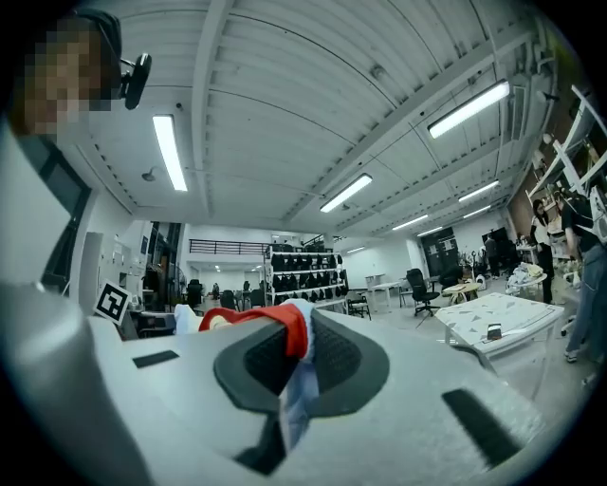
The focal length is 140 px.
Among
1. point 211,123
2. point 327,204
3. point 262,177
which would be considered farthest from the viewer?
point 327,204

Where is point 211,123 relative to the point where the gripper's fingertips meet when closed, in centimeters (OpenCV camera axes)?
(-106.8, -136.8, 110.9)

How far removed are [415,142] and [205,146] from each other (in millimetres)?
3046

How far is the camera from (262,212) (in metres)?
3.45

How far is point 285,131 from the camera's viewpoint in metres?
1.52

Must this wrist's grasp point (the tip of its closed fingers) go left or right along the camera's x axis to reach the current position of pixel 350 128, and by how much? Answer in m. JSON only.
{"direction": "right", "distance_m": 0.590}

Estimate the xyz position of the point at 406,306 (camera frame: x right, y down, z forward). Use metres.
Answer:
(3.135, 2.123, 3.621)

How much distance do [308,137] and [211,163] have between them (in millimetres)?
1481

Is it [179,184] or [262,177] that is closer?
[179,184]

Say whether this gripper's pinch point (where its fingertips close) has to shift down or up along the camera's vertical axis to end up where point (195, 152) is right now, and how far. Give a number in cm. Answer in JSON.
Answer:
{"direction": "up", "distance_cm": 108.4}

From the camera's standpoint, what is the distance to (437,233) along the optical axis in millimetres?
3996

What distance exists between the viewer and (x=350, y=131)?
1.56m

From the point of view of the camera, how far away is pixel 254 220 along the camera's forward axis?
3559 mm

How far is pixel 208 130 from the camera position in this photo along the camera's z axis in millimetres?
1279

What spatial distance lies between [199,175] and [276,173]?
119.5 centimetres

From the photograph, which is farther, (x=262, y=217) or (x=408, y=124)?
(x=262, y=217)

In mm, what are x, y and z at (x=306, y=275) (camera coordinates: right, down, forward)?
(45, 901, 3291)

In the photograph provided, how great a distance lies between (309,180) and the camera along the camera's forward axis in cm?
251.6

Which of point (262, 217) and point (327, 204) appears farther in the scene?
point (262, 217)

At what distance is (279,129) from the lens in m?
1.48

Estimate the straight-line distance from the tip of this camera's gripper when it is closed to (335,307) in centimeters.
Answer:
448.4

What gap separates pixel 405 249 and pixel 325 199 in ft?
10.75

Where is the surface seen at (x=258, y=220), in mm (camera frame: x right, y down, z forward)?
(-1213, -439, 3611)

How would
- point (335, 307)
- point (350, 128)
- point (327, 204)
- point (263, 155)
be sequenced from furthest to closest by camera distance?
point (335, 307), point (327, 204), point (263, 155), point (350, 128)

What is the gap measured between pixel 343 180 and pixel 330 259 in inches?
82.82

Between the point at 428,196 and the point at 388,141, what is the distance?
2648 millimetres

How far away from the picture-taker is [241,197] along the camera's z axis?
2.77 m
